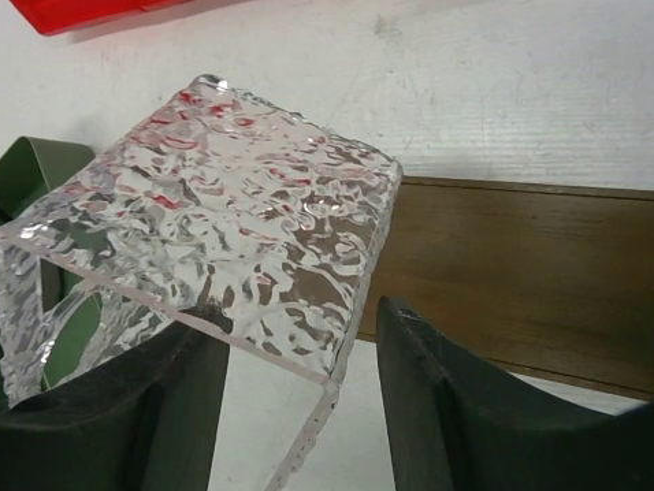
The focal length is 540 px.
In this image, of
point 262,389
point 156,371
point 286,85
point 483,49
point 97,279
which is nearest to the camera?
point 156,371

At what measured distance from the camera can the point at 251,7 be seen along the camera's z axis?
0.382 metres

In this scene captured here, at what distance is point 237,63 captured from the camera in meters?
0.390

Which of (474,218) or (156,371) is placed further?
(474,218)

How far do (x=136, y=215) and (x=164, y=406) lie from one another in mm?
59

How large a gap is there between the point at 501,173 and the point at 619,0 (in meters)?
0.104

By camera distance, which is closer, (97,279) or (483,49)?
(97,279)

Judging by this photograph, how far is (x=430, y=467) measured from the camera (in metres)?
0.086

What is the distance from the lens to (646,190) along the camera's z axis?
25.5cm

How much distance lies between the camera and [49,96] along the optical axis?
0.489 m

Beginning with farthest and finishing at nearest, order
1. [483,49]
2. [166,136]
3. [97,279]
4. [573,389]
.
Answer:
[483,49]
[573,389]
[166,136]
[97,279]

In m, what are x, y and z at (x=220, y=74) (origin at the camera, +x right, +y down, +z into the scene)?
(-0.079, -0.128, 0.398)

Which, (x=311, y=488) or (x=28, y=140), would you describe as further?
(x=28, y=140)

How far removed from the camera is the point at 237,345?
11.5cm

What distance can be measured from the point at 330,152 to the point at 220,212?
1.88 inches

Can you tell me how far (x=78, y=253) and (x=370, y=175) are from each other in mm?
88

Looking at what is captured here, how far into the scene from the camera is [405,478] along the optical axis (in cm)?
10.7

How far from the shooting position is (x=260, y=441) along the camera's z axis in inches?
15.83

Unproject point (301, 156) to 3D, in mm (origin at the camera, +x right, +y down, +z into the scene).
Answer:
(-8, -27, 163)

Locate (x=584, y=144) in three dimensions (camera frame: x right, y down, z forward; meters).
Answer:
(0.138, -0.054, 0.290)

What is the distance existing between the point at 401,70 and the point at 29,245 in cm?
26.8

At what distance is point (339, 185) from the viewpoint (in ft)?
0.522

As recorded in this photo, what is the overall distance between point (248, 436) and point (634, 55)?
1.151ft
